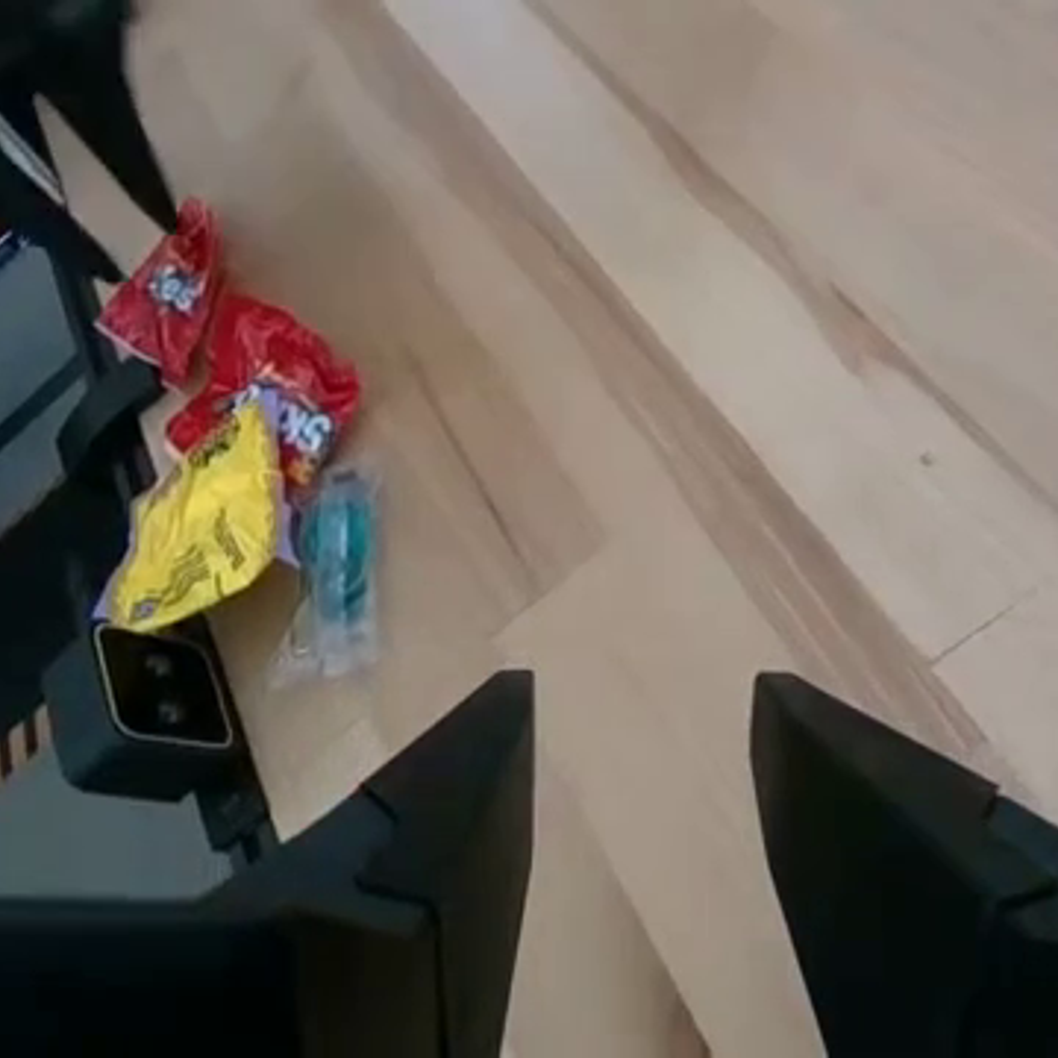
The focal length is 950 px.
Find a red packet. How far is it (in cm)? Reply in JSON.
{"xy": [157, 312], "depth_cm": 39.2}
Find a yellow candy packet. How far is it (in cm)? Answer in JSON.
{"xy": [210, 515], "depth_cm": 31.5}
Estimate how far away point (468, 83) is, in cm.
37.3
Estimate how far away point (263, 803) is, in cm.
29.9
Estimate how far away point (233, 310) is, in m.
0.358
